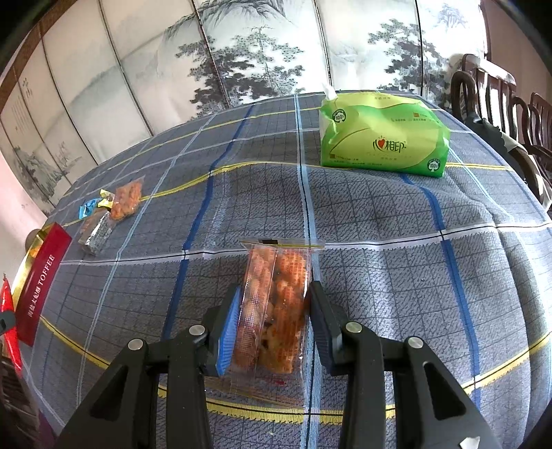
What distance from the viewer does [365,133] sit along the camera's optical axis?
0.535ft

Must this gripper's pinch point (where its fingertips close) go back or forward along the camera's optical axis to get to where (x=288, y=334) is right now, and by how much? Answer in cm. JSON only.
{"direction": "back", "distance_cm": 3.3}

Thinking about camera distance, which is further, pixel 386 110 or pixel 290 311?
pixel 386 110

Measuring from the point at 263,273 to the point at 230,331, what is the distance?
0.04 meters

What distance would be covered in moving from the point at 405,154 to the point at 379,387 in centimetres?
18.7

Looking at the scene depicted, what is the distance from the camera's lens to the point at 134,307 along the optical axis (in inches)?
5.72

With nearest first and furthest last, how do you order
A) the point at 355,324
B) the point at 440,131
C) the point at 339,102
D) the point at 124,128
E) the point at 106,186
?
the point at 355,324 < the point at 440,131 < the point at 339,102 < the point at 106,186 < the point at 124,128

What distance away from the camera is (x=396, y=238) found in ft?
0.45

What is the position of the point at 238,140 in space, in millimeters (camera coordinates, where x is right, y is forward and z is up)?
(-56, 304, 145)

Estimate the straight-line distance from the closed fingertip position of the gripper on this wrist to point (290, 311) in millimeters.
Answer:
28

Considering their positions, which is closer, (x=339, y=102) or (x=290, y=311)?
(x=290, y=311)

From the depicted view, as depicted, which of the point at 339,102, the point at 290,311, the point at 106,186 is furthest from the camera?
the point at 106,186

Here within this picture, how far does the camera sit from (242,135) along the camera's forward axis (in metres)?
0.32

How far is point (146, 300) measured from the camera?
0.484 feet

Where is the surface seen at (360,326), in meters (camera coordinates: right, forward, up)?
(0.034, 0.075, -0.037)

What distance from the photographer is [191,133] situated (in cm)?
40.3

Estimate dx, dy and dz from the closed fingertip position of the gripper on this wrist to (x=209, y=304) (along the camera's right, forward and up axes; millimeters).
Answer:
(-46, 5, -11)

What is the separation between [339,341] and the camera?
0.230ft

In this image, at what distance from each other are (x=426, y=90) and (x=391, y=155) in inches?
42.41

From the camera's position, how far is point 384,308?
109 mm

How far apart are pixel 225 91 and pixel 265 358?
1.02 meters

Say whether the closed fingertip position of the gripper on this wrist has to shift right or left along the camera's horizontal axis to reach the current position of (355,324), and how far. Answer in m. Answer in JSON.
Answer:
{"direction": "right", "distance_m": 0.032}

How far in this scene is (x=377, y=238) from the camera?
140 millimetres

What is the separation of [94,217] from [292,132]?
0.32 metres

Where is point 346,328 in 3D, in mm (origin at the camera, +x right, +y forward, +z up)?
(28, 75, -37)

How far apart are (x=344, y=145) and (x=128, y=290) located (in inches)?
9.50

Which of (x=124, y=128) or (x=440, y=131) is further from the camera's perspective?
(x=124, y=128)
